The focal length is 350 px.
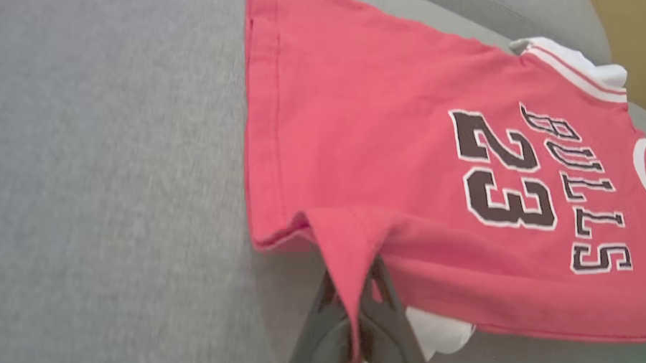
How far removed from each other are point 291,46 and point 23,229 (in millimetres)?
177

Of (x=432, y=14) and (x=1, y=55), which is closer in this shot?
(x=1, y=55)

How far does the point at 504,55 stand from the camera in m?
0.338

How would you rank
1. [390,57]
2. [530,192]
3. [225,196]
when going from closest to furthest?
[225,196], [530,192], [390,57]

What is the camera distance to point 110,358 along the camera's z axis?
0.133 meters

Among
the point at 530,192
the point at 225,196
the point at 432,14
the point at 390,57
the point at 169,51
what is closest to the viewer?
the point at 225,196

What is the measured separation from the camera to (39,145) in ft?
0.541

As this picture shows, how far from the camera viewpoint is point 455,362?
0.556 ft

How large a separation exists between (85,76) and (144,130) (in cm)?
4.2

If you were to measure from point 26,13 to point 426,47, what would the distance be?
0.266 meters

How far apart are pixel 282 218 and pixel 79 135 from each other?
100 mm

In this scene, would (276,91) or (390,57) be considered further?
(390,57)

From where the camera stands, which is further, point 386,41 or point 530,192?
point 386,41

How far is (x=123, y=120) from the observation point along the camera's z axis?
18.2 centimetres

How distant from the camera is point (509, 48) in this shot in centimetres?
37.7

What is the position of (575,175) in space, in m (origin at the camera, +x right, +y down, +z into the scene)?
(0.211, -0.006, 0.276)

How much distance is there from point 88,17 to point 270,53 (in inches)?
3.92

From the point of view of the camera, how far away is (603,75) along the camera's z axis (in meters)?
0.368

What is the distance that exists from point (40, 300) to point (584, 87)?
469 mm

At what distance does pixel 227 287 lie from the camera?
15.6cm

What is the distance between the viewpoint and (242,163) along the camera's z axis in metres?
0.189

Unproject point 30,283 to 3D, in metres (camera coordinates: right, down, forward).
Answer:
(-0.113, 0.040, 0.138)

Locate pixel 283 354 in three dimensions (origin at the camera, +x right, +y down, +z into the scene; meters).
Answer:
(-0.018, 0.077, 0.149)
